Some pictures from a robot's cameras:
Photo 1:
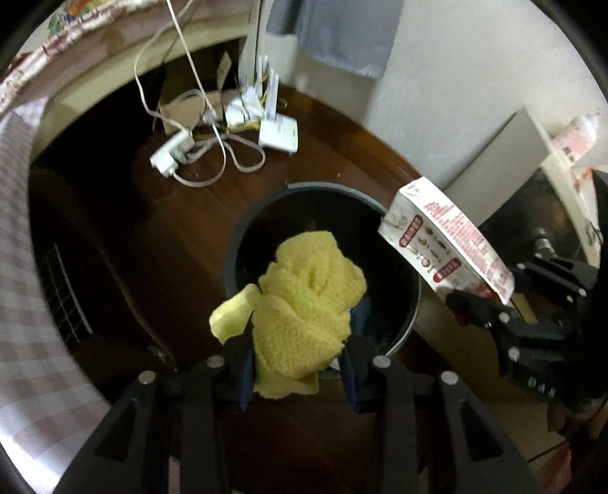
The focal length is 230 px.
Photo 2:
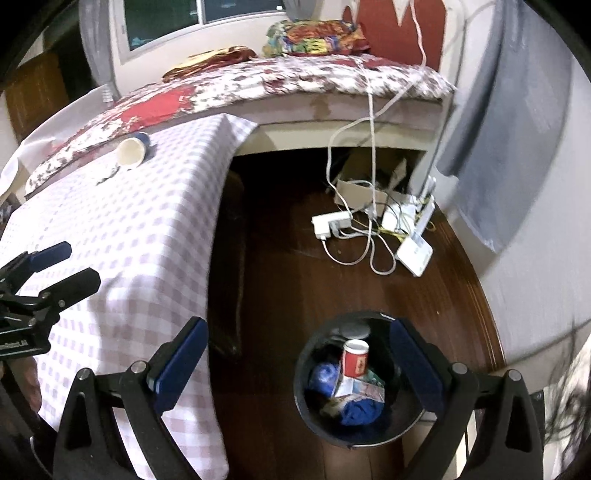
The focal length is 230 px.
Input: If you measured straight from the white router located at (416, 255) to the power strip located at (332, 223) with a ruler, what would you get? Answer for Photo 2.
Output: Around 304 mm.
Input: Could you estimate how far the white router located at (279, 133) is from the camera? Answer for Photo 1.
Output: Around 588 mm.
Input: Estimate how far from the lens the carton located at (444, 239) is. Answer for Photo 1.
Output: Around 126 mm.
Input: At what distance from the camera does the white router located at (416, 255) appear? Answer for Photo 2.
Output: Around 683 mm.
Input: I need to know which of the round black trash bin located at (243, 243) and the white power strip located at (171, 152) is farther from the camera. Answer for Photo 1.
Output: The white power strip.
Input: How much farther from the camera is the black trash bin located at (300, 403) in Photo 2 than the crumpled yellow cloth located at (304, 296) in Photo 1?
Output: 201 mm.
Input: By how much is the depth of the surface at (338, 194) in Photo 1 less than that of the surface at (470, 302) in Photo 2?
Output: 288 mm.
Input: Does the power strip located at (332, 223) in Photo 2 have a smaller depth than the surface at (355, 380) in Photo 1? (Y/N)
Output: N.
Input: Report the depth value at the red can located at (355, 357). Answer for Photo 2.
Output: Around 419 mm.
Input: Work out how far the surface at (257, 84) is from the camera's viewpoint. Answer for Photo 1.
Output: Around 664 mm.
